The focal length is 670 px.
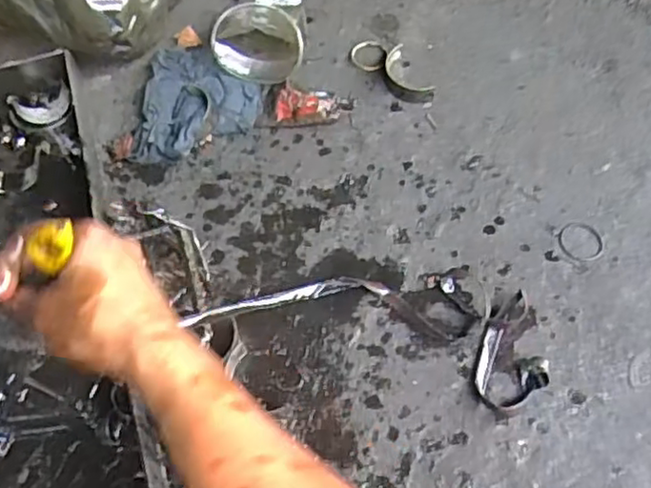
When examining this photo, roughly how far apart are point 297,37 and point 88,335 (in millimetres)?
456

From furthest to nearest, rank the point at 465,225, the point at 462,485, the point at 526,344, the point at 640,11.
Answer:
the point at 640,11
the point at 465,225
the point at 526,344
the point at 462,485

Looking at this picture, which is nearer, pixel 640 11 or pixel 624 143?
pixel 624 143

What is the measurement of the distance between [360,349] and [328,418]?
0.067m

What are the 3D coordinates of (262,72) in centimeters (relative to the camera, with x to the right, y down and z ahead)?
(-7.0, -19.0, 74.5)

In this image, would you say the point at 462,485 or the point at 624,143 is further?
the point at 624,143

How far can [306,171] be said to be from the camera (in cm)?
69.2

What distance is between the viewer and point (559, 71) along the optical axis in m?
0.750

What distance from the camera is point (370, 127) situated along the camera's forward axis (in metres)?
0.718

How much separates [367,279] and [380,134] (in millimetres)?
176

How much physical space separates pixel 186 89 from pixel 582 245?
1.454 ft

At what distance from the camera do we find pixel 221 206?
68.0 centimetres

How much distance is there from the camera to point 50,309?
0.371m

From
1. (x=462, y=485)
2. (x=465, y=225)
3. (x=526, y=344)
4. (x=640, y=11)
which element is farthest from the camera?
(x=640, y=11)

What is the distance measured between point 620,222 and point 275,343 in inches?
13.84

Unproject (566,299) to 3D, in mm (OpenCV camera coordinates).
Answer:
(219, 51, 606)

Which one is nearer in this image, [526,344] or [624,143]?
[526,344]

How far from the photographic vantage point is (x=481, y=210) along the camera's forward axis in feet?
2.162

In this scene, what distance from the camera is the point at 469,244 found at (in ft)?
2.104

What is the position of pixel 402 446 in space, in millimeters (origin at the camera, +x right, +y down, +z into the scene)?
(63, 166, 547)

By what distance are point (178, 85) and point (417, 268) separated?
0.337 meters

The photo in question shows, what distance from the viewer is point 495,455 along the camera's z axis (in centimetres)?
54.0

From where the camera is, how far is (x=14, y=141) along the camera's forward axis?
28.24 inches
